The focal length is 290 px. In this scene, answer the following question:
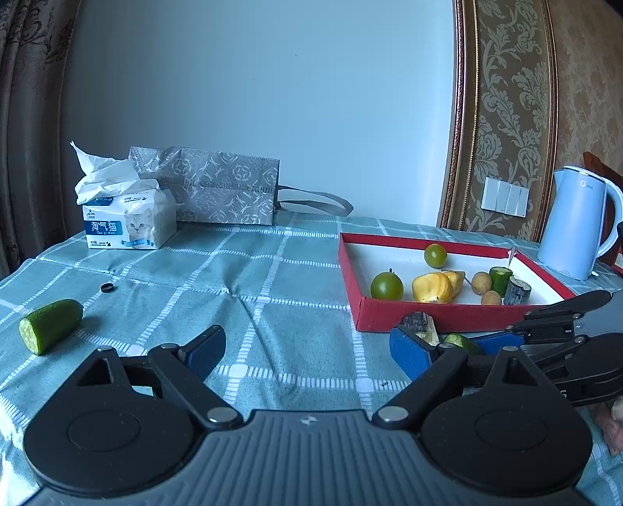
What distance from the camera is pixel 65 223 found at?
769 mm

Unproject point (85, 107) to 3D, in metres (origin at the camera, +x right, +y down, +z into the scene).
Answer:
(-0.746, -0.509, 0.660)

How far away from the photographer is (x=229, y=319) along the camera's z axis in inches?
9.75

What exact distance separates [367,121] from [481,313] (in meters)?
0.618

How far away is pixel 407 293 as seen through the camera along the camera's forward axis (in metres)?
0.319

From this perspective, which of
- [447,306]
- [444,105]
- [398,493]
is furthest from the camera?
[444,105]

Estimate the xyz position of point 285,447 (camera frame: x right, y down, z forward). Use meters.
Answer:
(-0.005, 0.038, 0.050)

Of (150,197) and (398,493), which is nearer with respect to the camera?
(398,493)

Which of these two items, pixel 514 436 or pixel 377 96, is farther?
pixel 377 96

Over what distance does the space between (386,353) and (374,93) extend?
686 mm

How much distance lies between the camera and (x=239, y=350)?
21.2 cm

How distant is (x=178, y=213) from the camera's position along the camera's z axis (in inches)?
18.18

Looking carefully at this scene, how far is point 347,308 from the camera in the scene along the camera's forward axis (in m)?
0.286

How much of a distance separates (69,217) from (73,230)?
0.161 ft

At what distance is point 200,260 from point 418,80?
70.9 centimetres

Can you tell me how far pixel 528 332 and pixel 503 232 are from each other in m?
0.679

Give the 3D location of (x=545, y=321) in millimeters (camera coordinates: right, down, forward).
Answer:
(185, 48, 167)

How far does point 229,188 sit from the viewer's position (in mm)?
487

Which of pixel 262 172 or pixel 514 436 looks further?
pixel 262 172

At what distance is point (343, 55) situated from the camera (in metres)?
0.632

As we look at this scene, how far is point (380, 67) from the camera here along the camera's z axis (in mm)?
636

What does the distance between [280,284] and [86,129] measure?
0.927 meters

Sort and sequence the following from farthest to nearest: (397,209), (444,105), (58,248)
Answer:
(397,209) → (444,105) → (58,248)
